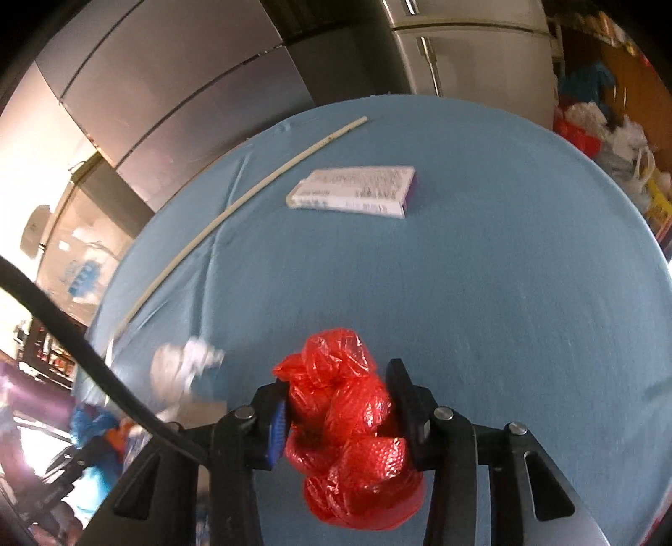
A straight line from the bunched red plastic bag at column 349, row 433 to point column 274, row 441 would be 25 mm long.
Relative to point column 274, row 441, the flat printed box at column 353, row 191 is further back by 108 mm.
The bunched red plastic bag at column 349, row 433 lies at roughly 79 mm from the camera.
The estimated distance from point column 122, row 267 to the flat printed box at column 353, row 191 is 468 mm.
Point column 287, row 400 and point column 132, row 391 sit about 205 mm from each other.
